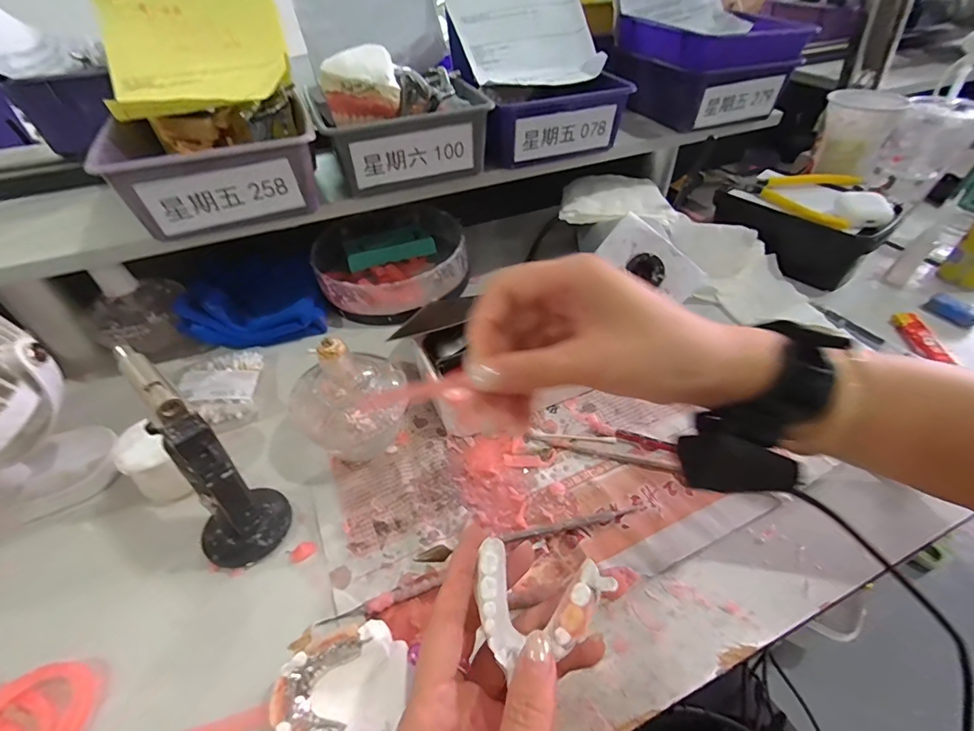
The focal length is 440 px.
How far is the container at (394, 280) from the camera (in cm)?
54.1
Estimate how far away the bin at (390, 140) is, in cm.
42.6
